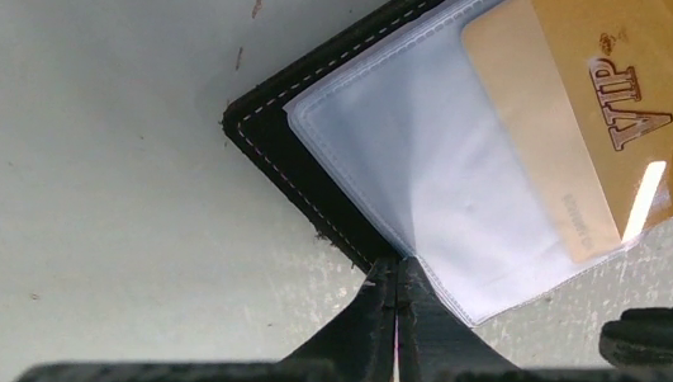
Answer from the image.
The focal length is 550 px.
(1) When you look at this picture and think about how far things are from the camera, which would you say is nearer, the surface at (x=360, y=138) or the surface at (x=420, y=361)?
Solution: The surface at (x=420, y=361)
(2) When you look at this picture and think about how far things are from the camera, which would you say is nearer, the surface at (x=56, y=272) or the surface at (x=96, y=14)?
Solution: The surface at (x=96, y=14)
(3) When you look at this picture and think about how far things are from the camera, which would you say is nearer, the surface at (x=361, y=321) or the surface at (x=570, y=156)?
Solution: The surface at (x=361, y=321)
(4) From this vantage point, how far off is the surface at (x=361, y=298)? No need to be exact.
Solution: ~11 cm
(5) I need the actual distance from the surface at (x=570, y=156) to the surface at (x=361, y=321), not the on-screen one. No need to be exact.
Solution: ~7 cm
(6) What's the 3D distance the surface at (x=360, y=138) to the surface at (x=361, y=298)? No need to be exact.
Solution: ~4 cm
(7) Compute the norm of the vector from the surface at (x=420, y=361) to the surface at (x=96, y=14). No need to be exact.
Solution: ~9 cm
